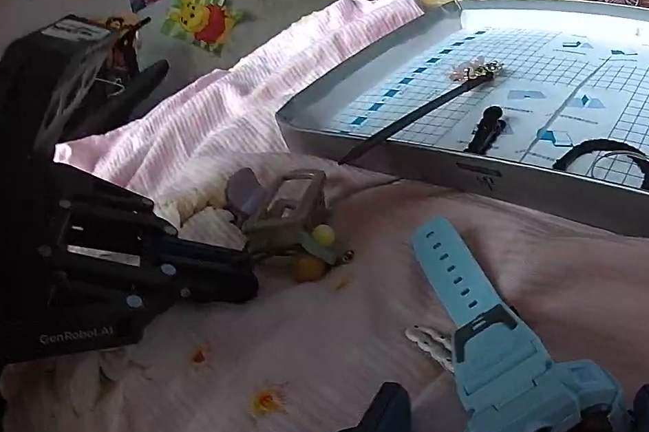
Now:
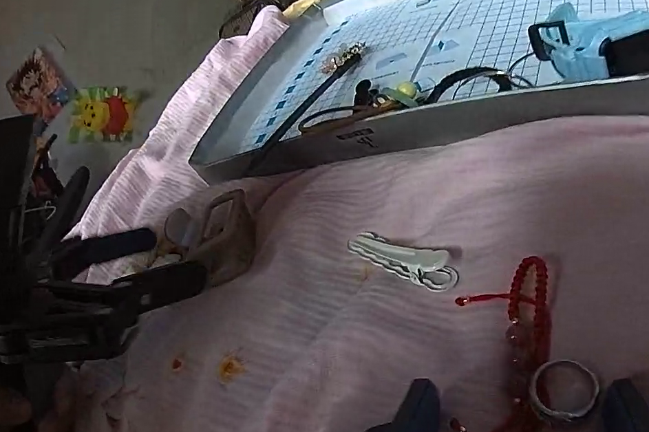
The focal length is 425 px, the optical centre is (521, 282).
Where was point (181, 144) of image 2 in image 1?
[271, 89]
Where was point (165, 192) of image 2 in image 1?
[238, 135]
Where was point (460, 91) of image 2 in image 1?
[599, 163]
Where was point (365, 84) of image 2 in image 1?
[496, 111]
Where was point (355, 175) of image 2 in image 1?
[467, 219]
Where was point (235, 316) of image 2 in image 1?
[286, 336]
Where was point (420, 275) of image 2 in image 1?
hidden
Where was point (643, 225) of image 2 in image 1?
out of view
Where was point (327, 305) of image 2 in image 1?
[400, 370]
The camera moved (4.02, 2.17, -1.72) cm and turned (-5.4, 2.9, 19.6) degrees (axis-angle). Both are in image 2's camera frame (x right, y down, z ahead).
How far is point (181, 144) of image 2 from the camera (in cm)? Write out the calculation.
Same point in image 1: (271, 89)
Lens distortion: too large to triangulate
Depth by eye ≈ 29.6 cm
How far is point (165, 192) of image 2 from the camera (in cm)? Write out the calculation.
Same point in image 1: (238, 135)
Lens distortion: too large to triangulate
Depth by eye ≈ 26.3 cm
